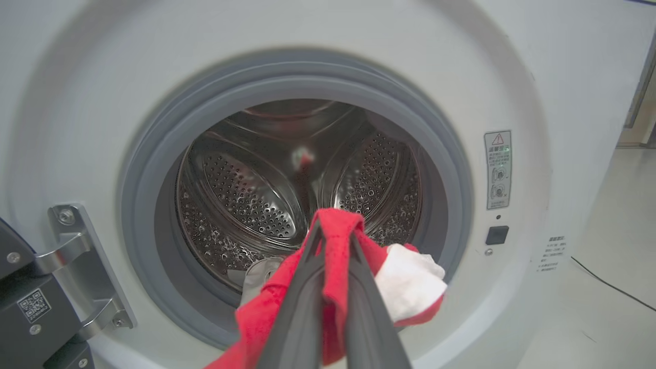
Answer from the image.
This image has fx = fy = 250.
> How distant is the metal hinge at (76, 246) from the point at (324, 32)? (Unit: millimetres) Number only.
239
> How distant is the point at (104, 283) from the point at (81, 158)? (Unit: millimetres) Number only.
112
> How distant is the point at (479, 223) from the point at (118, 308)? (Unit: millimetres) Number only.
339
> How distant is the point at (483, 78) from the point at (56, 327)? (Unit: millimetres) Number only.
358
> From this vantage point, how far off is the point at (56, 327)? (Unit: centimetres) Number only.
16.9
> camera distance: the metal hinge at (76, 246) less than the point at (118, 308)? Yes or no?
yes
